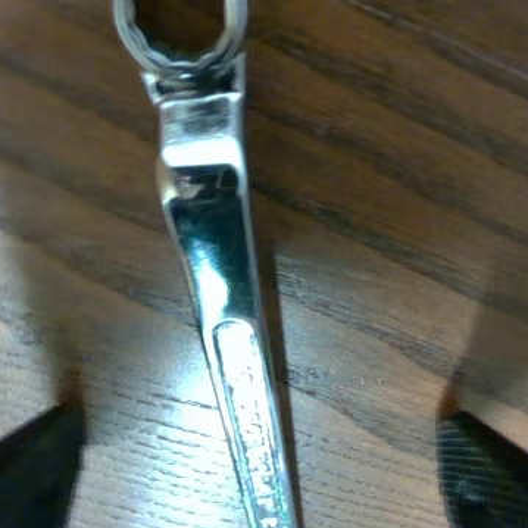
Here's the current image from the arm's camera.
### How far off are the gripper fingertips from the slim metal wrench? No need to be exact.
3in

